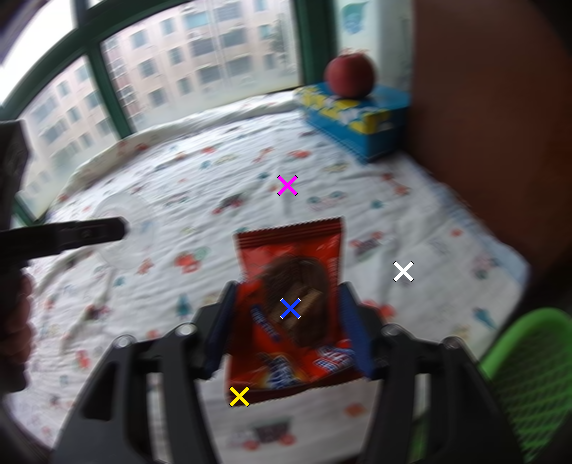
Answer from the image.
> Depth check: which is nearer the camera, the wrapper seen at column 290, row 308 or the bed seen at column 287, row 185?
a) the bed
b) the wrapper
b
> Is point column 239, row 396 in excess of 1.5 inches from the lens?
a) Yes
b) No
a
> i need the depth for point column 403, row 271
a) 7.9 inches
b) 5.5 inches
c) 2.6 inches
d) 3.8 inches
a
